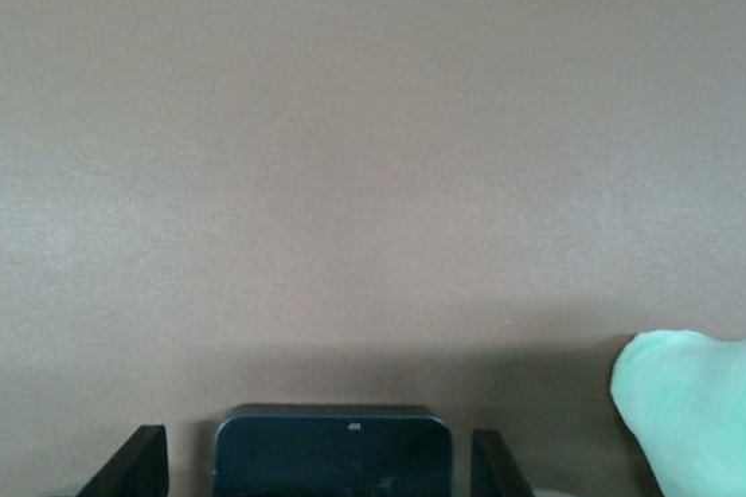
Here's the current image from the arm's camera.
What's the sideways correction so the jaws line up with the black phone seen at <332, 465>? 0.003m to the right
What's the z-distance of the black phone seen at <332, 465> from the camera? 0.161m
